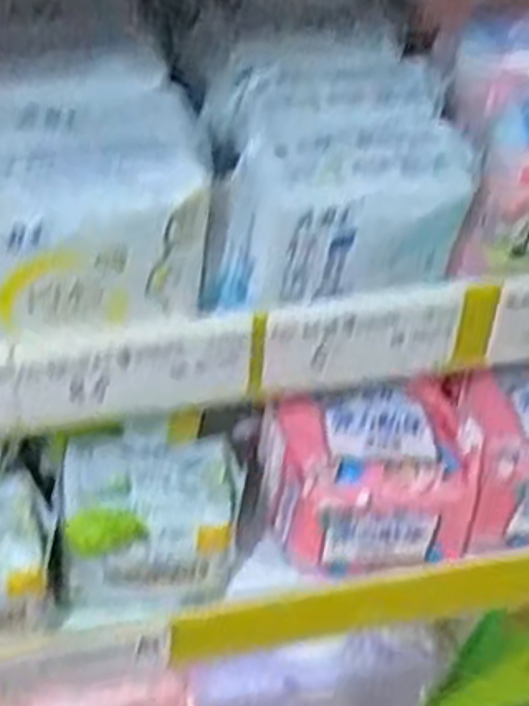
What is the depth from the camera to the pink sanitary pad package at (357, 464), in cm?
69.7
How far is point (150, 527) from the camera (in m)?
0.641
